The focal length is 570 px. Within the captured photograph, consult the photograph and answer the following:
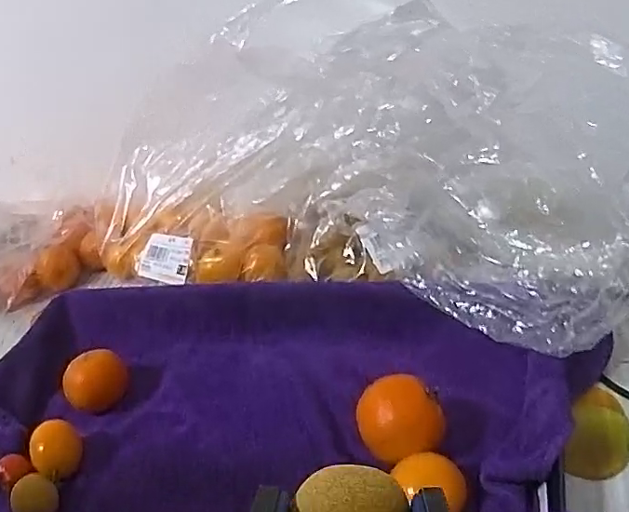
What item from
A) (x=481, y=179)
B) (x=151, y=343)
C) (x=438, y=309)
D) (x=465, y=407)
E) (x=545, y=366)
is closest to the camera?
(x=545, y=366)

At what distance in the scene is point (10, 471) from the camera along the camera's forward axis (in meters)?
0.267

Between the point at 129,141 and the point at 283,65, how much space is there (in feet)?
0.476

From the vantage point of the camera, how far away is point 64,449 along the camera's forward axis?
0.275 metres

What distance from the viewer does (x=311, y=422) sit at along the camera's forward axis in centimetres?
28.8

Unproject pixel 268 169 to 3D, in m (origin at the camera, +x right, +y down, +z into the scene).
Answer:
(-0.035, -0.067, 0.439)

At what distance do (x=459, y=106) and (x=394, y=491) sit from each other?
0.202m

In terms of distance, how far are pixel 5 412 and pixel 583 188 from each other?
14.22 inches

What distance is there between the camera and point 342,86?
414 mm

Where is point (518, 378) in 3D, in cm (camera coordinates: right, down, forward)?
(10.2, 5.9, 26.9)

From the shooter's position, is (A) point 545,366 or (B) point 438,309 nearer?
(A) point 545,366

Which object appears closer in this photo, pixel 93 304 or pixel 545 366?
pixel 545 366

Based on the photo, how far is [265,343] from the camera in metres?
0.351

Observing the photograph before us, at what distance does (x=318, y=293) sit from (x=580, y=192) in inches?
6.35

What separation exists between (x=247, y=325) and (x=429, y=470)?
172mm

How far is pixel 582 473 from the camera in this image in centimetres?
23.5

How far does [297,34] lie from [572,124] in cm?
25.4

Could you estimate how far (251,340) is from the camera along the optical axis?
0.355m

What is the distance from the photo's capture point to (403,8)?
1.376ft

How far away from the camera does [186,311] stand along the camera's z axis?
14.45 inches

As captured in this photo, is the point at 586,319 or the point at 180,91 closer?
the point at 586,319

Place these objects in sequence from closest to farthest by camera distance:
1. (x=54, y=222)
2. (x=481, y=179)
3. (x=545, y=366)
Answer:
(x=545, y=366)
(x=481, y=179)
(x=54, y=222)

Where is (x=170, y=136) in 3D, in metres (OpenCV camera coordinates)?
(-0.118, -0.101, 0.457)
